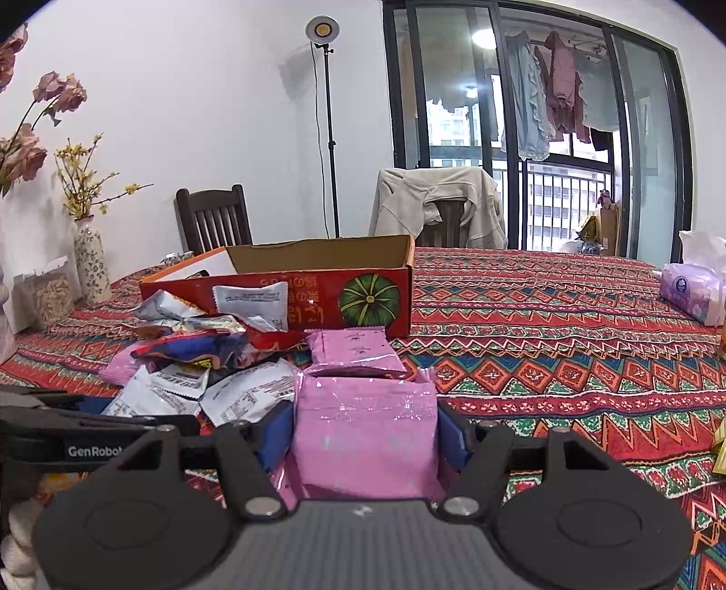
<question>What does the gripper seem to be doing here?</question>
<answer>It seems to be picking up or moving a pink packet near a pile of other packets and an open box.</answer>
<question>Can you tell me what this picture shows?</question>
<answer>A gripper holds a shiny pink packet over a table with a patterned red cloth, with other packets, an open red box, flowers and chairs around it, and laundry hanging beyond a glass sliding door.</answer>
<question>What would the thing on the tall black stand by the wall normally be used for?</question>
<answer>It looks like a lamp, which is normally used to light up a room.</answer>
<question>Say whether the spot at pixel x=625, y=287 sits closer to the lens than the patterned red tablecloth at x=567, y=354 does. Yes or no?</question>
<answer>no</answer>
